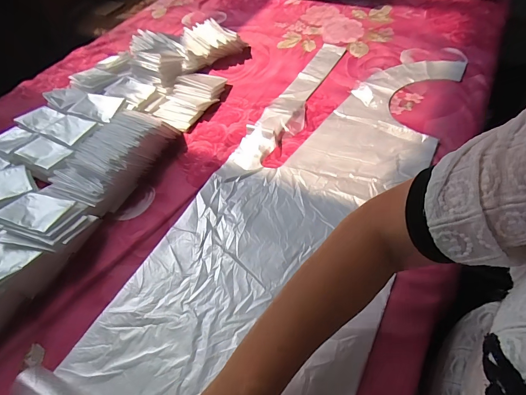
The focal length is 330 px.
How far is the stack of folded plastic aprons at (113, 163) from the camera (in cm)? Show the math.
Endpoints: (150, 115), (77, 201)
Real size ≈ 18.3 cm
Size in the image = sqrt((150 - 77)^2 + (201 - 115)^2) = 113 px
Depth = focal length * real size / size in the image = 330 * 18.3 / 113 = 53.4 cm
